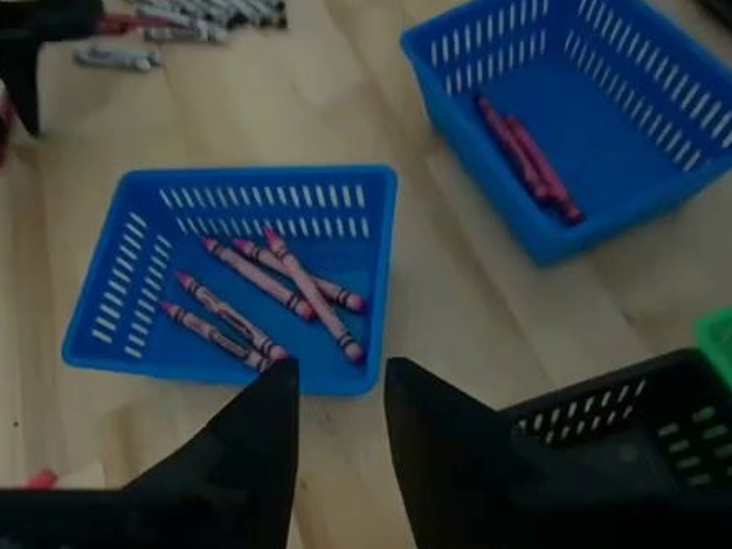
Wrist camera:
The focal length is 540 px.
**Would advancing the gripper 100 mm along its pointing direction leave the fingertips short of the point level with the pink crayon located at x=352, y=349?**
Yes.

**If we want the gripper closer to the pink crayon, do we nudge it right or left?**
Right.

**Express, in the camera's frame, the shift needed to bring the pink crayon located at x=352, y=349 to the location of the blue tray located at x=326, y=204: left/right, up/down, forward/back.**
Left: 13 mm; up: 76 mm; forward: 13 mm.

